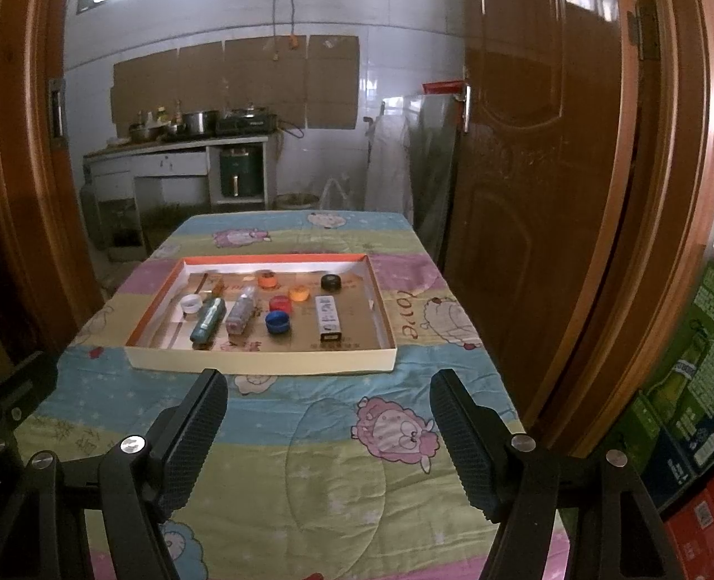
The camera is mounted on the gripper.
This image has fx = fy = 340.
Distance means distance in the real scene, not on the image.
How far is the spot at pixel x=256, y=37 from the spot at pixel x=257, y=334?
Answer: roughly 2.23 metres
Of the two, the spot at pixel x=456, y=264 and the spot at pixel x=293, y=284, which is closest to the camera?
Answer: the spot at pixel x=293, y=284
Assess if the spot at pixel x=257, y=334 is at a larger distance from the camera than the spot at pixel x=317, y=117. True or false?
Answer: false
please estimate depth for the spot at pixel x=536, y=162
Answer: roughly 0.67 metres
If you stretched a string from the spot at pixel x=456, y=264 straight to the spot at pixel x=293, y=284, how long would it be?
Answer: roughly 0.90 metres
How far does the spot at pixel x=256, y=37 lie from the point of view of this shot?
Answer: roughly 1.74 metres
